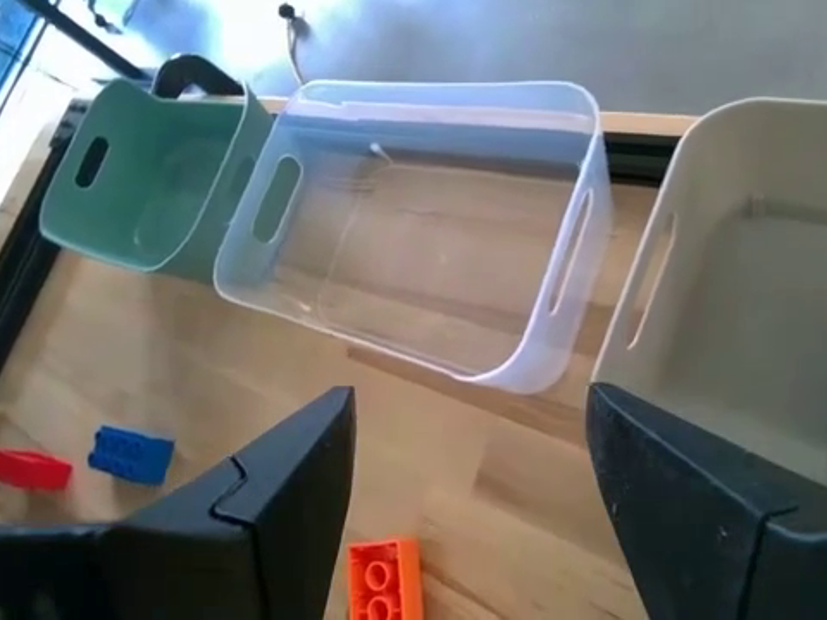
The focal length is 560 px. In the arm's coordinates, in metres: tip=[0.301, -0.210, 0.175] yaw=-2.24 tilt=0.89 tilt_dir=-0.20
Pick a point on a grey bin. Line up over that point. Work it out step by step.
Grey bin: at (760, 293)
Where the gripper would land: (647, 490)
Offset right in the image ≈ 0.064 m
Offset up in the image ≈ 0.083 m
Image right, in the arm's axes = (cos(yaw), sin(yaw)) = (cos(-2.24), sin(-2.24)) = (-0.620, -0.784)
Image up, in the arm's axes = (-sin(yaw), cos(yaw)) = (0.784, -0.620)
Move = offset right × image right + offset up × image up = 0.064 × (-0.620, -0.784) + 0.083 × (0.784, -0.620) = (0.025, -0.102) m
Goal = tip + move = (0.301, -0.210) + (0.025, -0.102) = (0.326, -0.312) m
Distance to move = √(0.025² + (-0.102)²) = 0.105 m
Lined up before moving (within 0.02 m)? 0.105 ≥ 0.02, so no
